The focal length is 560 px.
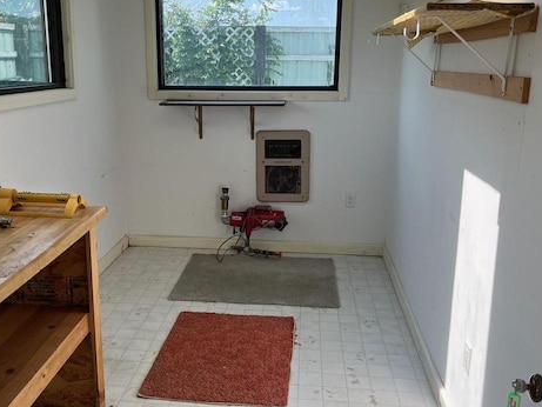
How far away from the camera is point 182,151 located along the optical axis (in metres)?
4.14

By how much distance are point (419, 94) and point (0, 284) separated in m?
2.46

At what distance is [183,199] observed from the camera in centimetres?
422

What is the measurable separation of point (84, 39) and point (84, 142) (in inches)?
24.7

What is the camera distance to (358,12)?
3828mm

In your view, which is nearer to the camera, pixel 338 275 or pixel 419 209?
pixel 419 209

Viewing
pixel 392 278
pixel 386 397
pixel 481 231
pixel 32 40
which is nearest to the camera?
pixel 481 231

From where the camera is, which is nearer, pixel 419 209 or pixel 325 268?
pixel 419 209

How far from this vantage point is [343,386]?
2504 millimetres

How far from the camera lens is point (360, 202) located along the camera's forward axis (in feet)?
13.6

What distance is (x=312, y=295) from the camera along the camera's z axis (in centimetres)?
346

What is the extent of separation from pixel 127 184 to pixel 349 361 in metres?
2.28

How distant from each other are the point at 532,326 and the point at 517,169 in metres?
0.44

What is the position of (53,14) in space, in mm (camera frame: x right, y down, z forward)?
(-1216, -1056, 3064)

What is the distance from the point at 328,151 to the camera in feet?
13.4

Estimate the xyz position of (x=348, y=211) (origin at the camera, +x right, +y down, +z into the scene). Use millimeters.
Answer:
(566, 56, 4172)

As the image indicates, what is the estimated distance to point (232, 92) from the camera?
4.00 meters

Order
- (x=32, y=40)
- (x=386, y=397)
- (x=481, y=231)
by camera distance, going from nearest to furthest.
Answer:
(x=481, y=231) → (x=386, y=397) → (x=32, y=40)

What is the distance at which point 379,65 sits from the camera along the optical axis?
12.8ft

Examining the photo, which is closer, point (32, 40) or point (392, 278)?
point (32, 40)

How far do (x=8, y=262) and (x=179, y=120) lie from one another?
107 inches

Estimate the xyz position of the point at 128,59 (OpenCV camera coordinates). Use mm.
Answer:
(-1023, -1036, 3977)

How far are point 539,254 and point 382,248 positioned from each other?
8.95ft
